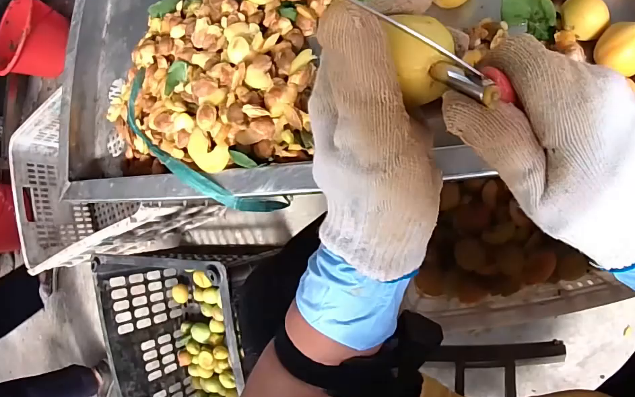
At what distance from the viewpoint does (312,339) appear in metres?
0.240

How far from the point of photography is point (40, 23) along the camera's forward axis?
45.60 inches

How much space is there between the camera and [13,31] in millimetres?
1112

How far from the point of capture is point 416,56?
0.173m

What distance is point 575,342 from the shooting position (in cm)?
67.7

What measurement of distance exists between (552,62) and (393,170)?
0.085 m

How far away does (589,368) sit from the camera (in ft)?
2.164

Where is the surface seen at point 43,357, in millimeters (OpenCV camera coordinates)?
(-1211, 736, 1426)

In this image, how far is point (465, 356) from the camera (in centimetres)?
73.2

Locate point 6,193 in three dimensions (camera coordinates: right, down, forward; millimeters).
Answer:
(-1129, 44, 1186)

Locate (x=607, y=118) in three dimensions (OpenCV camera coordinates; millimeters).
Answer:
(124, -31, 145)

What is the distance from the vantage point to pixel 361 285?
208 millimetres

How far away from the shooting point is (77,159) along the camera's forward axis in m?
0.529
